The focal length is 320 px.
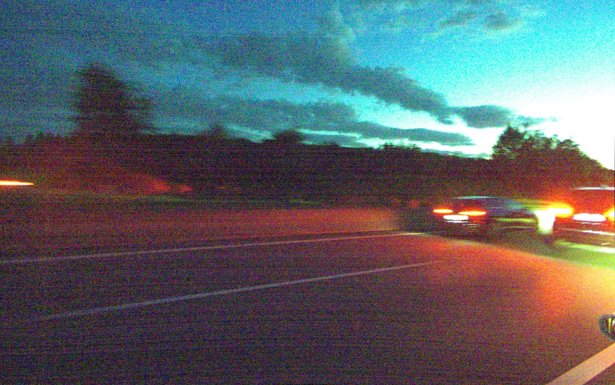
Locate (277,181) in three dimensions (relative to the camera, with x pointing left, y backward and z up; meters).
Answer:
(4.51, -44.42, 1.79)

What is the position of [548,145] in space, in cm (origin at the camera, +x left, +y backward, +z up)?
(-5470, -7240, 1097)

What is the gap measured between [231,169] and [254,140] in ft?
25.6

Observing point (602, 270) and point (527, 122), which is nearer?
point (602, 270)

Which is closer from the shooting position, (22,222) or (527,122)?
(22,222)

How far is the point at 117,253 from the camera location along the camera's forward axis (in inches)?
272

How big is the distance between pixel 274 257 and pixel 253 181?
3774 centimetres

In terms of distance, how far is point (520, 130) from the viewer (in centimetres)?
6896

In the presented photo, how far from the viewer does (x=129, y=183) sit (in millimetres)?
43165

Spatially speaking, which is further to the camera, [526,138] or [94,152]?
[526,138]

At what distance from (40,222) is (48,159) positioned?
58747 mm

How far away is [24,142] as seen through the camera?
194 ft

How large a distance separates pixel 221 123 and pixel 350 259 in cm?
4097

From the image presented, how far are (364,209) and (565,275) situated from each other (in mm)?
6982

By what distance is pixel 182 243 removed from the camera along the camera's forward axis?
8439 mm

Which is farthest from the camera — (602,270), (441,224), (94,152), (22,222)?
(94,152)

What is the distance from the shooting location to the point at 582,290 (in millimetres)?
5141

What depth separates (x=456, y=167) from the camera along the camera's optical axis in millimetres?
64750

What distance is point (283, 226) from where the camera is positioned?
10.5 metres

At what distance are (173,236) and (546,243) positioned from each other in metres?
8.68

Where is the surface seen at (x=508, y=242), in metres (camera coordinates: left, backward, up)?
(-4.21, -6.70, -0.97)

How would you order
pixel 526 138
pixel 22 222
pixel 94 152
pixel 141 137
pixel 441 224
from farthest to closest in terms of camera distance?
pixel 526 138 → pixel 141 137 → pixel 94 152 → pixel 441 224 → pixel 22 222

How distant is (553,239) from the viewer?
19.3 ft
